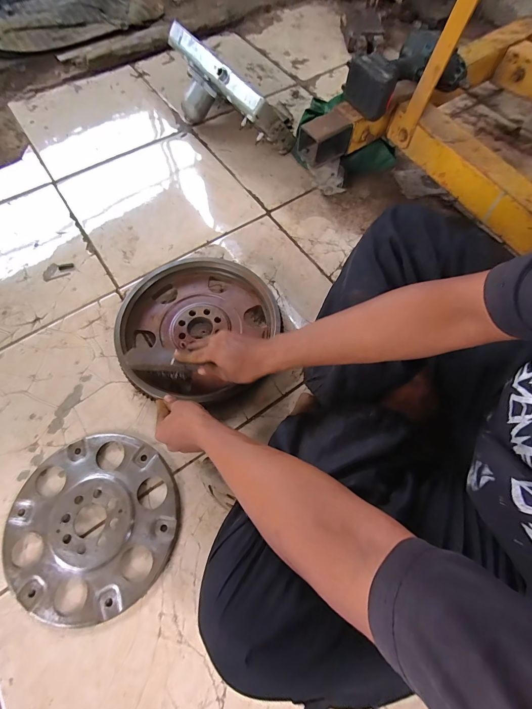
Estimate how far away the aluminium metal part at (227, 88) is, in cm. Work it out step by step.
Edge pixels: (168, 40), (292, 148)
Real size ≈ 44.0 cm
Size in the image = √((292 − 168)² + (148 − 40)²) = 164 px
Focal length ≈ 310 px
Depth = focal length × real size / size in the image = 310 × 44.0 / 164 = 83.2 cm
